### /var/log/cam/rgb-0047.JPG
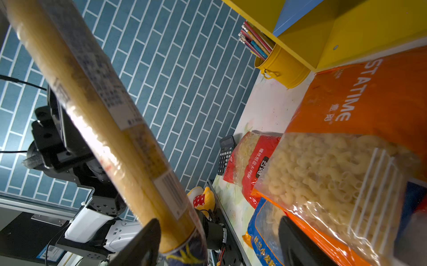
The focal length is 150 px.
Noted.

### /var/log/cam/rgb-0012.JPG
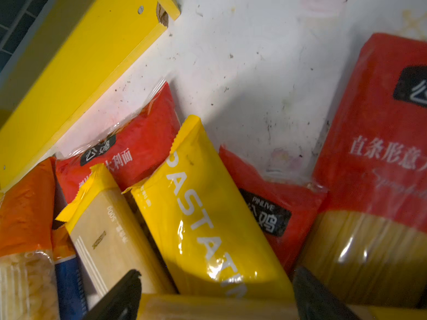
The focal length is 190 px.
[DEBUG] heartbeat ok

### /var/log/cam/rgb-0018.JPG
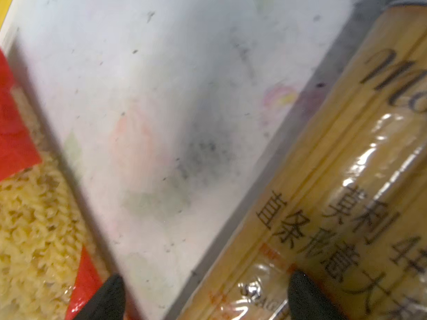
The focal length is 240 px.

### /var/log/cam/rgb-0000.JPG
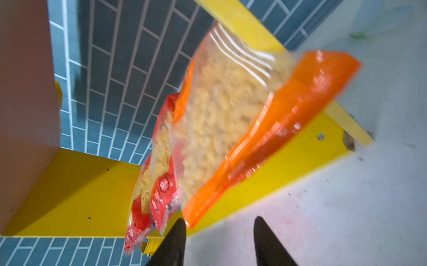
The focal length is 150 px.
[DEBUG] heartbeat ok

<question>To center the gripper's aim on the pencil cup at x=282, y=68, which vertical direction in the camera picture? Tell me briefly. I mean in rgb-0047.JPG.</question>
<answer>Move up in the image.</answer>
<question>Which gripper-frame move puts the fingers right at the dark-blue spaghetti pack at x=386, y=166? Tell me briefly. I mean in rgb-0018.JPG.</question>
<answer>Move the gripper 5.5 centimeters to the right, 5.2 centimeters up and 0.3 centimeters back.</answer>
